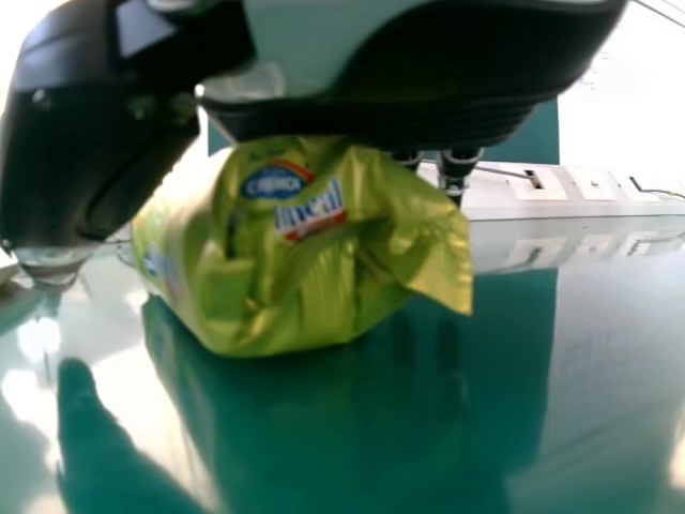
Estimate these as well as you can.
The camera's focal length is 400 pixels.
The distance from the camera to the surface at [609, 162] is 78.5 cm.
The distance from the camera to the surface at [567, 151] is 74.7 cm.
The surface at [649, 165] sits 82.2 cm from the camera.
